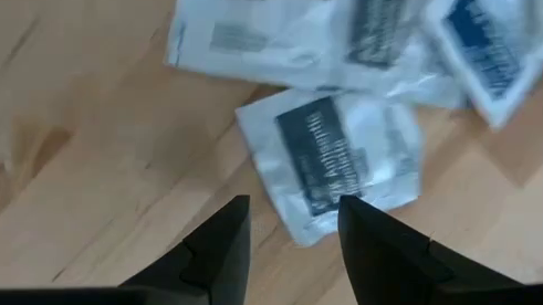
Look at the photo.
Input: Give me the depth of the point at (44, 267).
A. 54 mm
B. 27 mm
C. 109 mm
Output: C
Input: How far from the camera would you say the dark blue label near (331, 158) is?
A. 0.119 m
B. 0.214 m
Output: A
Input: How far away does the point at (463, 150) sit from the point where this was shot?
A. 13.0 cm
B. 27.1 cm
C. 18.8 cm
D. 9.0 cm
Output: A
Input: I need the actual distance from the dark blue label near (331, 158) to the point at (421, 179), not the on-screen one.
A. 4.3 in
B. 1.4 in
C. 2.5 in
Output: B
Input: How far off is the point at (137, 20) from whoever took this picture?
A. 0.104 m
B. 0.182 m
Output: A
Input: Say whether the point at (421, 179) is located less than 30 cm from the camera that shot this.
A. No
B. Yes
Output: B
